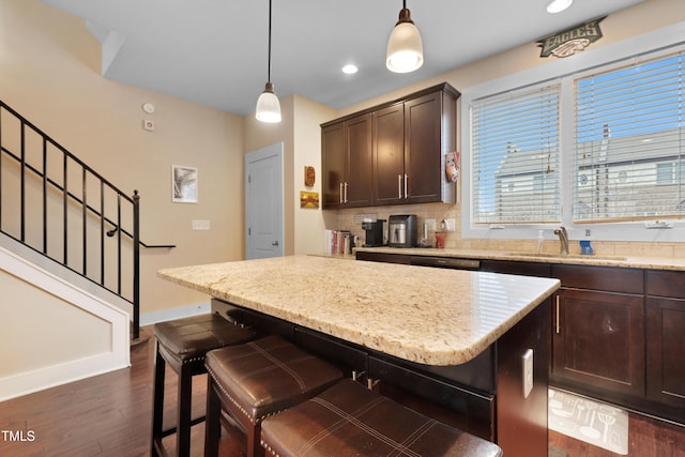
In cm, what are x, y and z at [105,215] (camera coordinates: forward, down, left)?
(330, -14, 257)

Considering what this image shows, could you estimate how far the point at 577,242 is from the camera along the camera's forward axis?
250cm

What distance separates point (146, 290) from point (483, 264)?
3.68m

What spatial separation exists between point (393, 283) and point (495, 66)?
2782mm

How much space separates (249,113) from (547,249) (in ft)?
13.2

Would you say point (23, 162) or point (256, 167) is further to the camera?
point (256, 167)

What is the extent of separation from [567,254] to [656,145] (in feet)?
3.18

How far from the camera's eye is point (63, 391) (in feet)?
7.07

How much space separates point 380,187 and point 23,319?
3.16 meters

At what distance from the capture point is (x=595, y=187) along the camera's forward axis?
2.45m

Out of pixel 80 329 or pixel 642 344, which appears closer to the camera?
pixel 642 344

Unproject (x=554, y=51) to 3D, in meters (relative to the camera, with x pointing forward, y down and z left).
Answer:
(2.58, -1.50, -1.81)

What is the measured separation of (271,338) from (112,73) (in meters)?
3.61

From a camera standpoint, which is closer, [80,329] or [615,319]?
[615,319]

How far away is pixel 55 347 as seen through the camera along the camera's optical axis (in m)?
2.23

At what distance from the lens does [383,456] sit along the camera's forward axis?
646 mm

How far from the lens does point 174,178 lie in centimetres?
385

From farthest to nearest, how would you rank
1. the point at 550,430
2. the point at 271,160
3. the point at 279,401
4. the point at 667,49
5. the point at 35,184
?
the point at 271,160 > the point at 35,184 > the point at 667,49 > the point at 550,430 > the point at 279,401

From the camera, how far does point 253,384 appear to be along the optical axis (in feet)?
2.95

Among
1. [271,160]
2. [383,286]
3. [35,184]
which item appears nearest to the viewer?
[383,286]

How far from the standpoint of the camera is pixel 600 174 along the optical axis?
2.43 m

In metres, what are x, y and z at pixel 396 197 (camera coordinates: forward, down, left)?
(3.30, -0.34, -0.59)

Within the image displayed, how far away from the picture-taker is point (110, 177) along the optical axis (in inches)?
133
